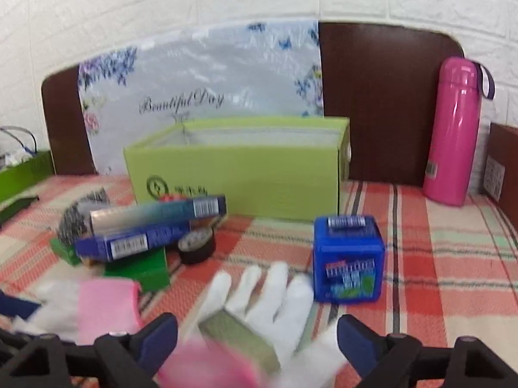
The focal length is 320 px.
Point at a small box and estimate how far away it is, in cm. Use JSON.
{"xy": [347, 243], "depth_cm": 23.4}
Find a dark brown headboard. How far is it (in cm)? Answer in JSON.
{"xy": [379, 71], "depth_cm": 39.3}
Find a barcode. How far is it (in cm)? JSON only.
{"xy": [133, 245], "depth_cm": 27.8}
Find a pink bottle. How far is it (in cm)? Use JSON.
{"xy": [461, 89], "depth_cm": 31.7}
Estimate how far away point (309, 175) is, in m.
0.34
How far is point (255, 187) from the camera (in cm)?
36.6
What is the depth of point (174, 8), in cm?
45.0
